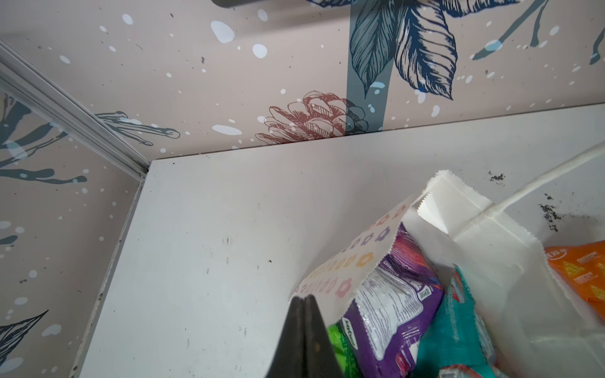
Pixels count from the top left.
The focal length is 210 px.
[request] If the gripper moves right in the camera's view, relative to the purple packet at (387,318) is it heading toward it or away from it?
[A] toward it [B] away from it
[reply] A
[request] Suppose a robot must pull the paper bag at (545,329), not push it, so it ends up further off-centre in the image. Which side of the paper bag at (545,329) should the gripper hold, right or left?
[A] left [B] right
[reply] B
